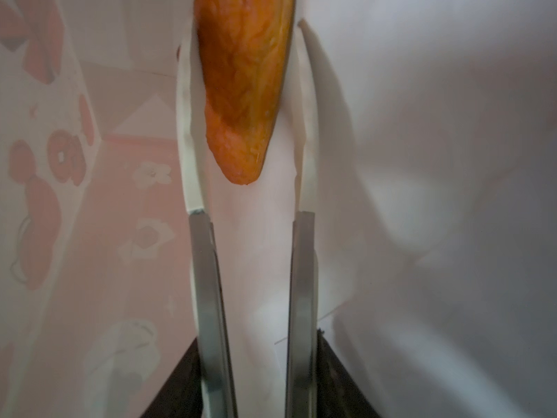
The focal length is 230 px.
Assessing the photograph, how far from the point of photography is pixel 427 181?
86 millimetres

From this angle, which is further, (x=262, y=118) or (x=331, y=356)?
(x=262, y=118)

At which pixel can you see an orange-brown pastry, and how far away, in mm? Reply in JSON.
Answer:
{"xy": [244, 108], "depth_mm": 128}

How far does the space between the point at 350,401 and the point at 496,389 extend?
0.199 feet

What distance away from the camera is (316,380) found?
79 millimetres

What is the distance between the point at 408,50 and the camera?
0.08 meters

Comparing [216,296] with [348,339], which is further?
[348,339]

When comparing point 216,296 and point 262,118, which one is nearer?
point 216,296

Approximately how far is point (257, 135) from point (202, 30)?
0.182 ft

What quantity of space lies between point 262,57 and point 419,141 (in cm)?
7.5

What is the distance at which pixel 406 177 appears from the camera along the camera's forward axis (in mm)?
91

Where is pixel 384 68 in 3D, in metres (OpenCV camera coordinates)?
(0.037, -0.046, 0.085)

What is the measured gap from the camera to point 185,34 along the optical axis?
0.349ft

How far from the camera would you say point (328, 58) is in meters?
0.11

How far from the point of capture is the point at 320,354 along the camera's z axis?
80mm

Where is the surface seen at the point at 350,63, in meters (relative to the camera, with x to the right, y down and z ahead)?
(0.028, -0.055, 0.097)

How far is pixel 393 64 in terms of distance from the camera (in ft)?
0.27
